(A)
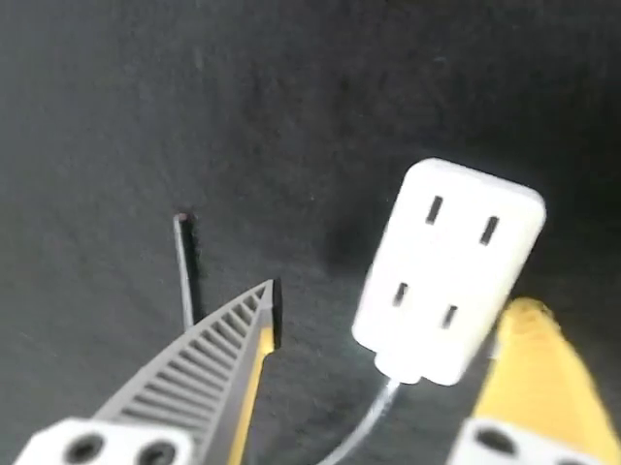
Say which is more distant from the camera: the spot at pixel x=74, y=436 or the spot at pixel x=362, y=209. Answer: Looks like the spot at pixel x=362, y=209.
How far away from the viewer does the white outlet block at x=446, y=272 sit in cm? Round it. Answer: Approximately 12 cm.
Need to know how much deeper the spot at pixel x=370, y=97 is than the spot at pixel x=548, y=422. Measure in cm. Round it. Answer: Approximately 5 cm.
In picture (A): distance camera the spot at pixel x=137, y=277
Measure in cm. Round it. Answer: The spot at pixel x=137, y=277 sits about 18 cm away.
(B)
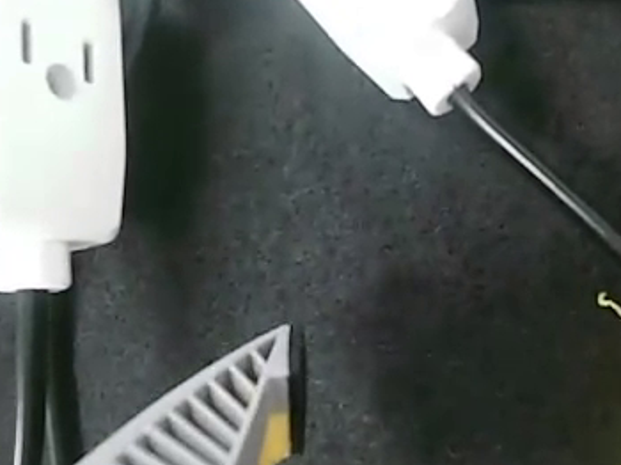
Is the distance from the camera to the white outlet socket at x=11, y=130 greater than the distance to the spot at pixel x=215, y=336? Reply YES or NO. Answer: NO
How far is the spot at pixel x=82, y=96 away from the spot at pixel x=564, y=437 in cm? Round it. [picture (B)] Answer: Around 9 cm, point to point.
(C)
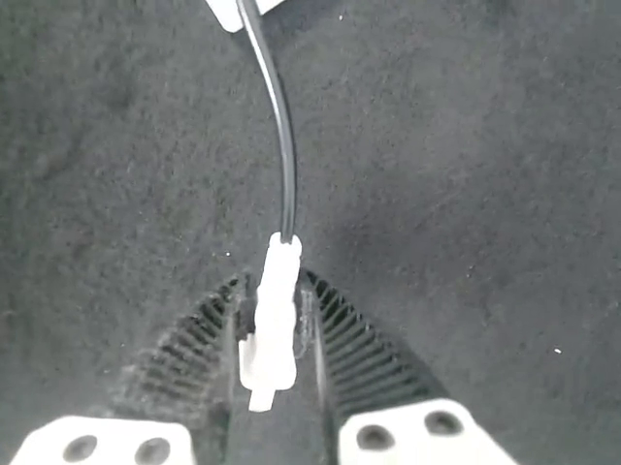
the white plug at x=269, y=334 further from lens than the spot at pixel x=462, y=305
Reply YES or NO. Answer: NO
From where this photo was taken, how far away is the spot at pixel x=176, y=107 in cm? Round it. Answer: 16 cm from the camera.
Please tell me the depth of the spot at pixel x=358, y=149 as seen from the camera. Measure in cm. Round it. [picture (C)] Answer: Estimated at 16 cm.
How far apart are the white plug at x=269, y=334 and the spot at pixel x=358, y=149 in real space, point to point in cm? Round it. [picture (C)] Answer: roughly 8 cm
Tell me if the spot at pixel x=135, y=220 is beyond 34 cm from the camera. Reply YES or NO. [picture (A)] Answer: NO
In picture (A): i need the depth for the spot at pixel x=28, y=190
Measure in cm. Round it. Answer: Approximately 20 cm.
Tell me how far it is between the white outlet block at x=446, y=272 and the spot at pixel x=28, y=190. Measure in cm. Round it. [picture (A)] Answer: My estimate is 18 cm.
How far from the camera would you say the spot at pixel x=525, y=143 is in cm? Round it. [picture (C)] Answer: 17 cm.
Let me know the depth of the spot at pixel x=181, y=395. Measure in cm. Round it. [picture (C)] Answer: Approximately 8 cm.
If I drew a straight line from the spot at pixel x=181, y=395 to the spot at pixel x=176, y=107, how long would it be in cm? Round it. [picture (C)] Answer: The distance is about 11 cm.
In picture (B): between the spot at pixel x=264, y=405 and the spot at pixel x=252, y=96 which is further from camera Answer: The spot at pixel x=252, y=96, I'd say.
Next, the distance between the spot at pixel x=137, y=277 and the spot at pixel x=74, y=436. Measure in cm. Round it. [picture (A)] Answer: Somewhere around 12 cm.
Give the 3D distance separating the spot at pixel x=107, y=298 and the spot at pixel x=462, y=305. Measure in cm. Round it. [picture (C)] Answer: It comes to 14 cm.
